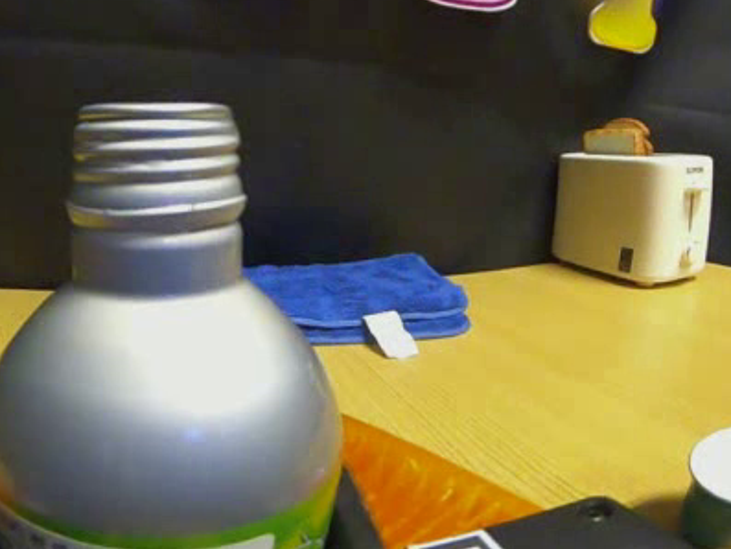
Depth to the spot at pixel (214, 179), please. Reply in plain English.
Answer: The image puts the spot at pixel (214, 179) at a depth of 8.8 cm.
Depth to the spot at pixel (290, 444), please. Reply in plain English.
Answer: The image puts the spot at pixel (290, 444) at a depth of 9.2 cm.
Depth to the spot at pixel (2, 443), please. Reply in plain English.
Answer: The image puts the spot at pixel (2, 443) at a depth of 8.2 cm.
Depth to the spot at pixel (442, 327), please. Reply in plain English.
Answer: The image puts the spot at pixel (442, 327) at a depth of 53.3 cm.
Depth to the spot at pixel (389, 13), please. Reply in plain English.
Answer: The image puts the spot at pixel (389, 13) at a depth of 54.0 cm.
